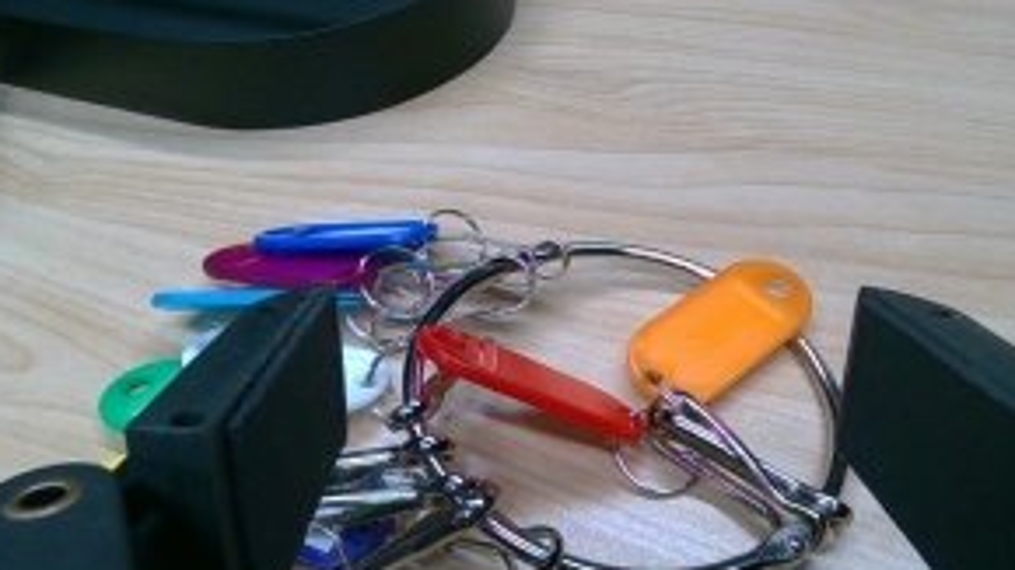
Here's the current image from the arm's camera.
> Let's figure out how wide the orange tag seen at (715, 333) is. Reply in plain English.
That'd be about 2.1 centimetres.
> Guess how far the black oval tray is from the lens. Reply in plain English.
Around 29.7 centimetres.
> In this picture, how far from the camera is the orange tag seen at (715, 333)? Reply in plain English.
Around 16.0 centimetres.
